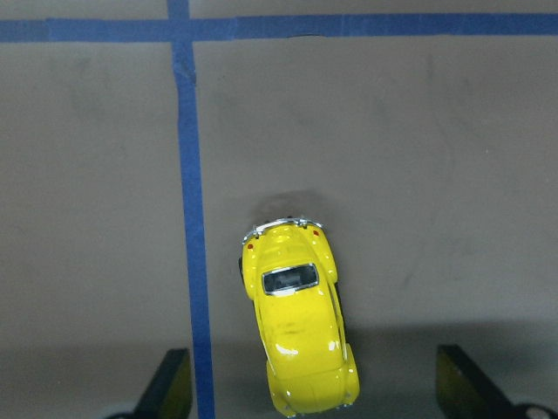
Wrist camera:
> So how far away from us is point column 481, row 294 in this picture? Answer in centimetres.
About 22.4 cm.
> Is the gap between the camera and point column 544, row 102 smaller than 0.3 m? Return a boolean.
true
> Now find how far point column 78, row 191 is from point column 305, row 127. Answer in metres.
~0.121 m
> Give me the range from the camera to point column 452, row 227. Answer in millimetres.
Maybe 215 mm.
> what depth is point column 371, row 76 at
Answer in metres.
0.198 m.
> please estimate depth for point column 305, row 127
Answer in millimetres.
About 202 mm.
